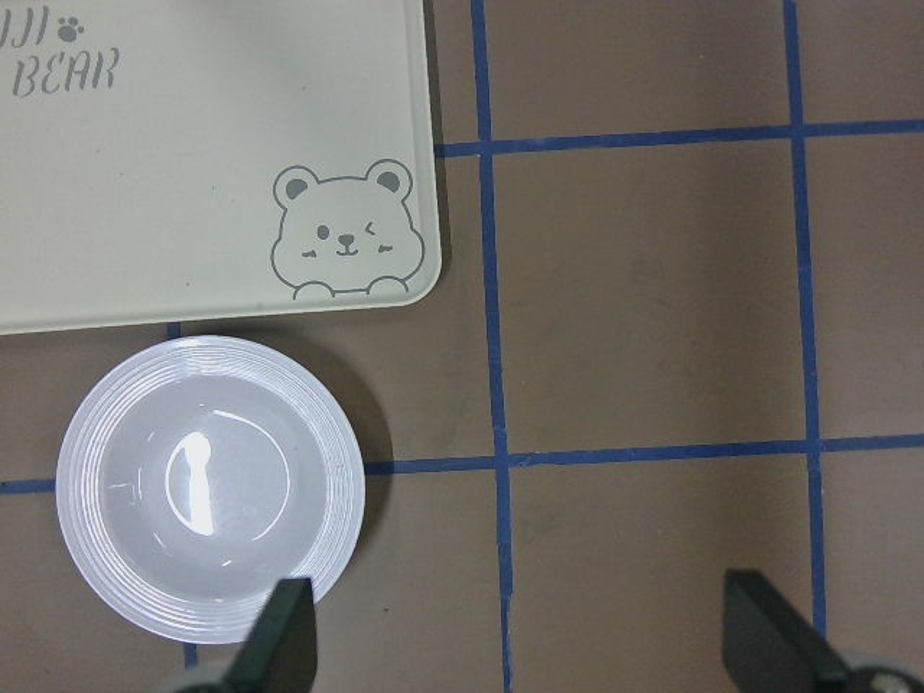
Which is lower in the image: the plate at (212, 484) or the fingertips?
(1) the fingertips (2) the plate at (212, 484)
(1)

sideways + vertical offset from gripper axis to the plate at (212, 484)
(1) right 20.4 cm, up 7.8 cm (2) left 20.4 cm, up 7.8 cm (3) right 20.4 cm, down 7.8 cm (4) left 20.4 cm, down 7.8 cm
(4)

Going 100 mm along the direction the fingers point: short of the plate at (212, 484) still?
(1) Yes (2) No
(1)

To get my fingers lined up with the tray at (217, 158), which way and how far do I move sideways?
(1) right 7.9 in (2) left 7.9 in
(2)

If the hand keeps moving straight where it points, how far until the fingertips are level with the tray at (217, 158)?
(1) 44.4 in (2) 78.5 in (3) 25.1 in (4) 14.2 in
(4)

